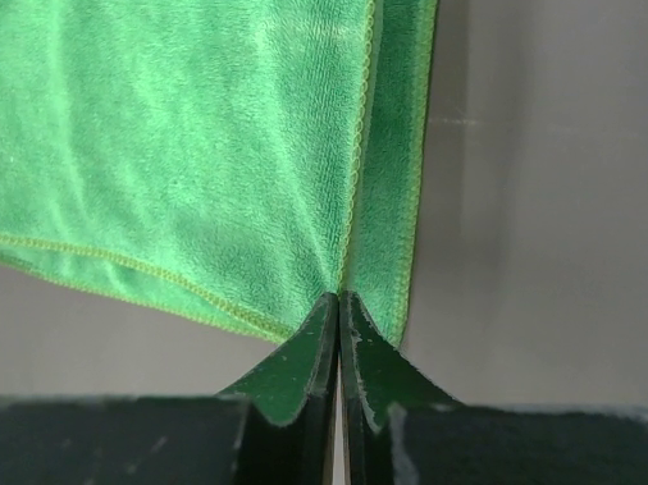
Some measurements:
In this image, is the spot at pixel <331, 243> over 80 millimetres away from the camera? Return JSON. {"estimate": true}
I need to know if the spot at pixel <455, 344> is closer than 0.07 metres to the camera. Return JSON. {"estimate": false}
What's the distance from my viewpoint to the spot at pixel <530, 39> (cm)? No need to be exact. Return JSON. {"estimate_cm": 15}
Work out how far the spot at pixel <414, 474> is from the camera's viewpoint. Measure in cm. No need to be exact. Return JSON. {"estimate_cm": 3}
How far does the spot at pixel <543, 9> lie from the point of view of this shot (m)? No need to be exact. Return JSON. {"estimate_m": 0.15}
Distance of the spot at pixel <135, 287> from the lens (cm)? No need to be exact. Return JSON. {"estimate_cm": 24}
